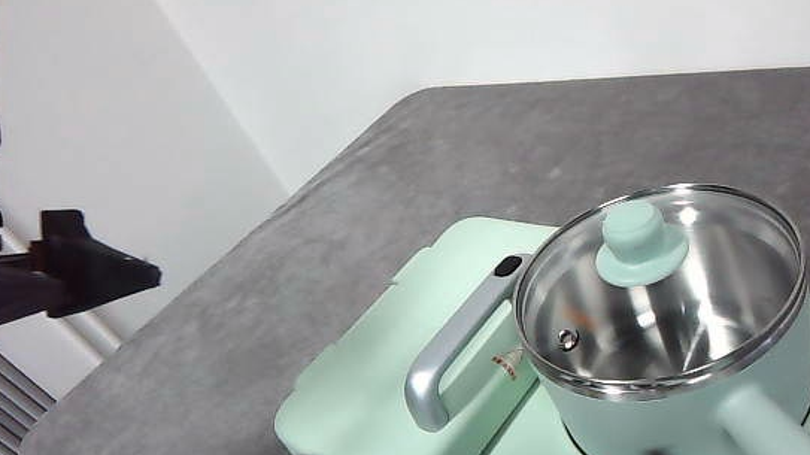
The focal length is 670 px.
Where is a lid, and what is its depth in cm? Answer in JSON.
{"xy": [670, 285], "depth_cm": 34.7}
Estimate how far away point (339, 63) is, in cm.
123.9
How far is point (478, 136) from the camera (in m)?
0.907
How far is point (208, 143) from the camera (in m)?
1.486
